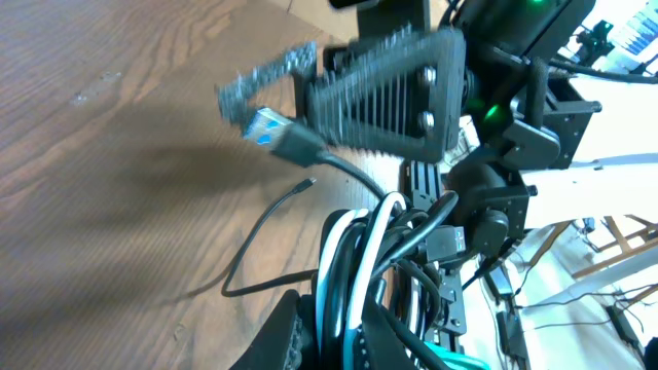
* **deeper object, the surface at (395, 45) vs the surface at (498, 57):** the surface at (498, 57)
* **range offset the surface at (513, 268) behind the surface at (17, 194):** 177.3 centimetres
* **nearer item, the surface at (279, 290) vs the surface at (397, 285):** the surface at (279, 290)
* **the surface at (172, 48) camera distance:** 52.1 centimetres
